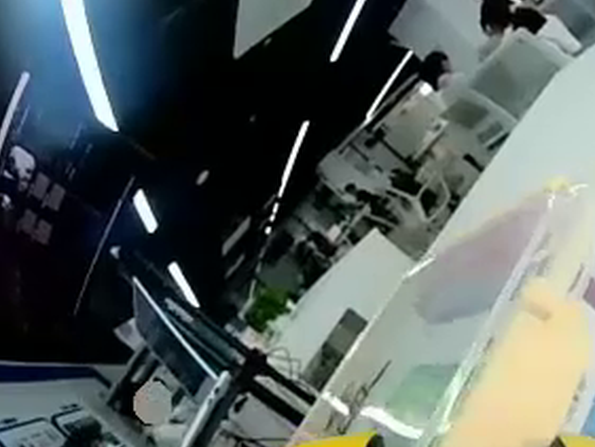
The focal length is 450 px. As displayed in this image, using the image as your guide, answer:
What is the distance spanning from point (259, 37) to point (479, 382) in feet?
12.609

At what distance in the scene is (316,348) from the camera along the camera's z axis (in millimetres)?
2002

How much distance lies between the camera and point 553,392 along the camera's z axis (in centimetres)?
11.1

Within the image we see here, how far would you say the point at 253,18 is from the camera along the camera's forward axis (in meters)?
3.274

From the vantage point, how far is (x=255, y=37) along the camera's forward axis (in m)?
3.528

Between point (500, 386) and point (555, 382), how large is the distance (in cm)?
2.0

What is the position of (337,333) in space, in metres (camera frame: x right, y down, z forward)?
(0.173, 0.503, 2.025)

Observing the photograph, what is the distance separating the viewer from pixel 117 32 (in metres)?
2.595

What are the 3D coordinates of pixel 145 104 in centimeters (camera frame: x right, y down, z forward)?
(-128.2, -91.2, 338.1)

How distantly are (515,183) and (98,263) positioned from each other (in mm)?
857

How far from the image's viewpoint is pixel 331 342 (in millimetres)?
2017

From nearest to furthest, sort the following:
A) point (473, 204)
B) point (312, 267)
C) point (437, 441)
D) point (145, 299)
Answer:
point (437, 441), point (473, 204), point (145, 299), point (312, 267)

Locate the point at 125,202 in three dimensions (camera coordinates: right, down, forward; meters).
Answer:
(-0.362, -0.044, 0.882)

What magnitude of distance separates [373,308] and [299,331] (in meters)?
0.367

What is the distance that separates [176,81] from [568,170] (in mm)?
3538

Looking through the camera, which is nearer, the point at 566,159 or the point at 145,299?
the point at 566,159

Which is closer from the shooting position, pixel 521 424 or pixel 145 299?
pixel 521 424

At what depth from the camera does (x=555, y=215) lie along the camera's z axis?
13.7cm

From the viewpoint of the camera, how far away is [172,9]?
2819 mm

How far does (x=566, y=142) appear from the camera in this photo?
0.487 metres

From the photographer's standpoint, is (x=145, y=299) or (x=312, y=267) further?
(x=312, y=267)

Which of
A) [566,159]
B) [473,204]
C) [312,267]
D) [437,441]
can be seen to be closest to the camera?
[437,441]

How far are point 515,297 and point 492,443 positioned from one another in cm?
4.7
